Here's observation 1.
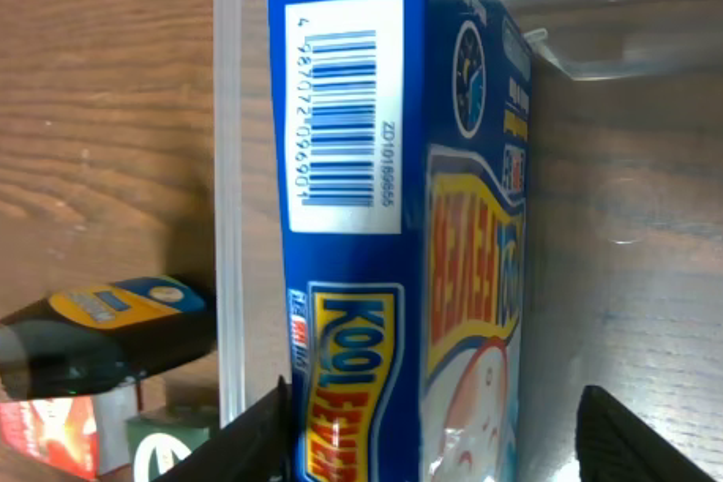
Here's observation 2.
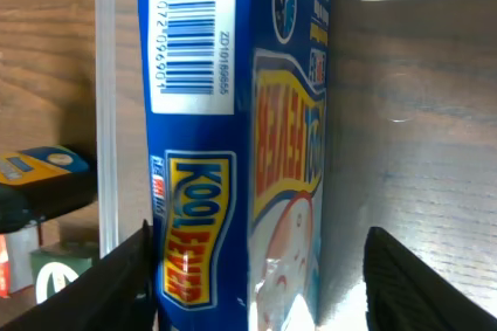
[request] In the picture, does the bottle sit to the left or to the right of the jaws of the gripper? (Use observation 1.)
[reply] left
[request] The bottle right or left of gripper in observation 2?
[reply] left
